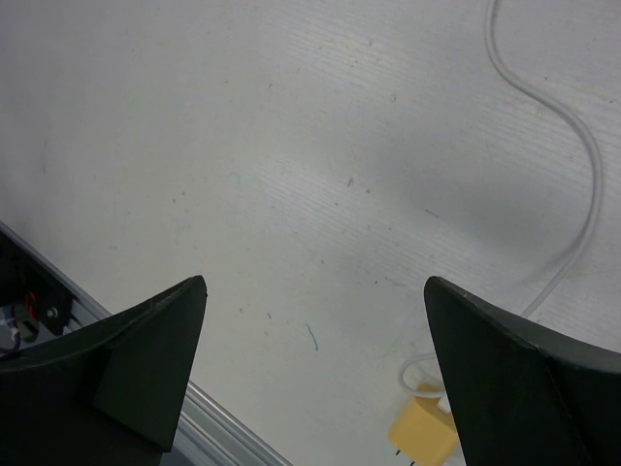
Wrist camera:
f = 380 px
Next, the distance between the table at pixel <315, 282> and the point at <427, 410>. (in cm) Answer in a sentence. The point at <427, 410> lies at a distance from the table at pixel <315, 282> of about 12.4cm.
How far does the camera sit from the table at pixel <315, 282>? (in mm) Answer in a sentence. The table at pixel <315, 282> sits 312mm from the camera.
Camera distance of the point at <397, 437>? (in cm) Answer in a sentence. From the viewpoint of this photo, the point at <397, 437> is 27.3cm away.
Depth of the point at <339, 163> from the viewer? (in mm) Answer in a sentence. The point at <339, 163> appears at a camera distance of 284mm.
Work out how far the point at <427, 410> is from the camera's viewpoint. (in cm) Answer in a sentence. The estimated depth of the point at <427, 410> from the camera is 26.1cm.
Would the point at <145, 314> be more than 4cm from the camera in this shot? Yes.
